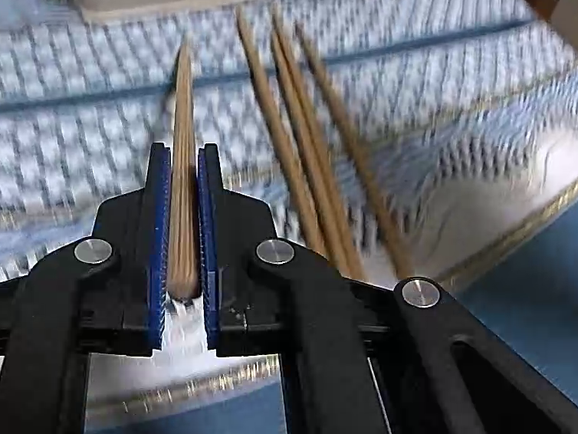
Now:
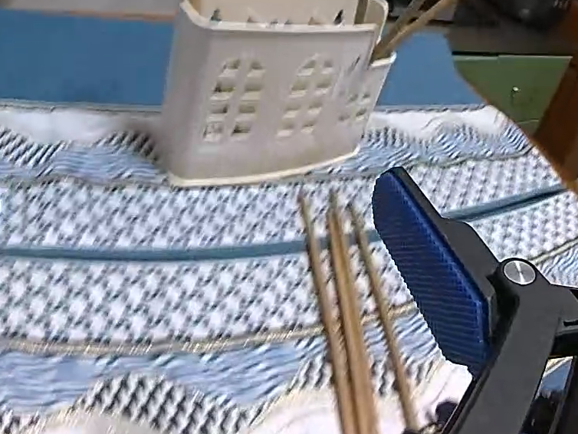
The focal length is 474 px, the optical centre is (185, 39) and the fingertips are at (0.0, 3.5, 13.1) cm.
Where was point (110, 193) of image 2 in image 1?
[17, 38]
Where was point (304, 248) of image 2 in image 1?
[248, 78]
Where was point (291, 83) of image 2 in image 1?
out of view
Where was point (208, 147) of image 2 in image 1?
out of view
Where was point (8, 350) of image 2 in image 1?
out of view
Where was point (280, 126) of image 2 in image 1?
out of view
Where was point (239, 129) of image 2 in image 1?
out of view
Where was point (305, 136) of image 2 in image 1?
out of view
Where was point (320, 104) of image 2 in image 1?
out of view
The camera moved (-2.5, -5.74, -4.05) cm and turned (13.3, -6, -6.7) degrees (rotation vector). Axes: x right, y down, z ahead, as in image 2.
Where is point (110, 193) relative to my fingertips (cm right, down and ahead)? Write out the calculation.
Match in image 1: (17, 38)
Lens distortion: too large to triangulate
Estimated depth ≈ 34.1 cm
Right of the camera ≈ -5.6 cm
Down from the camera ≈ 11.7 cm
From the fingertips = (right, down, depth) - fingertips = (-5.6, 11.7, 34.1) - (0.0, 3.5, 13.1) = (-5.6, 8.2, 21.0) cm
Between the fingers? no
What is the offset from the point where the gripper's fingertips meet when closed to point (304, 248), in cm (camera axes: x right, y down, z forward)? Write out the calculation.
Match in image 1: (248, 78)
Lens distortion: too large to triangulate
Estimated depth ≈ 32.0 cm
Right of the camera ≈ 8.9 cm
Down from the camera ≈ 15.6 cm
From the fingertips = (right, down, depth) - fingertips = (8.9, 15.6, 32.0) - (0.0, 3.5, 13.1) = (8.9, 12.1, 18.9) cm
Between the fingers? no
